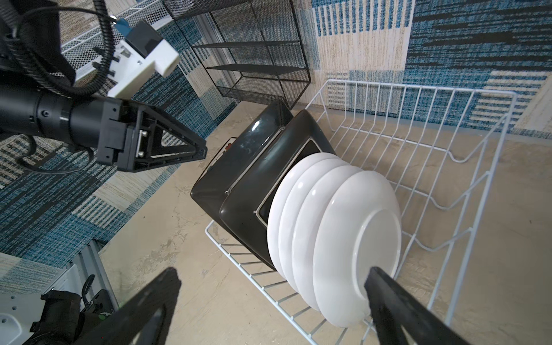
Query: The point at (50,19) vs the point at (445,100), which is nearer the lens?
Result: The point at (50,19) is the nearer one.
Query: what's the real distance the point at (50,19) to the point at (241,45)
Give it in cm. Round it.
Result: 48 cm or so.
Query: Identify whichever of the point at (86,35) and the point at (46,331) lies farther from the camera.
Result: The point at (86,35) lies farther out.
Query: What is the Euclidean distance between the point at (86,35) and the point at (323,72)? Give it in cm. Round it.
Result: Roughly 63 cm in a straight line.
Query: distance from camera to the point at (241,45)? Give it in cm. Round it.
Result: 59 cm or so.
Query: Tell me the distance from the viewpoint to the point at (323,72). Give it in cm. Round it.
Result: Close to 57 cm.
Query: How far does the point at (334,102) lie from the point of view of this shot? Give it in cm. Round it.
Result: Depth: 62 cm.
